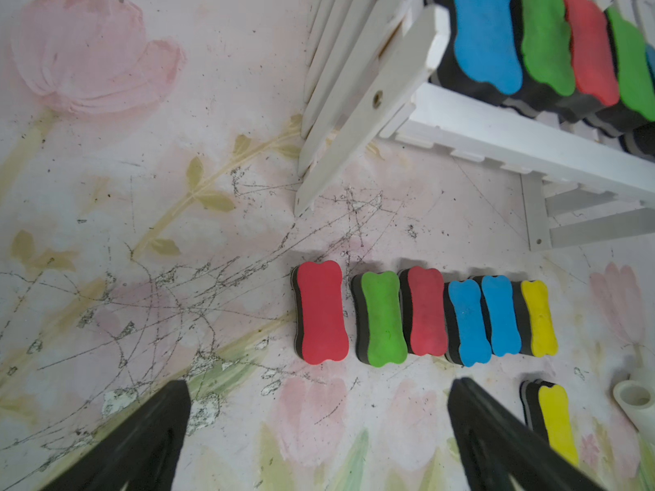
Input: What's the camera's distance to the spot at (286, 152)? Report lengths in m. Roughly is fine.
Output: 0.25 m
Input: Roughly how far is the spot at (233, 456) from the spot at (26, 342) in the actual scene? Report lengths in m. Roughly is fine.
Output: 0.15 m
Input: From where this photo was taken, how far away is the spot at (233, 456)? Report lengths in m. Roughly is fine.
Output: 0.19 m
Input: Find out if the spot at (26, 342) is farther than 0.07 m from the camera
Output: Yep
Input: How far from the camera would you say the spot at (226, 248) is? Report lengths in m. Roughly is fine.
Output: 0.22 m
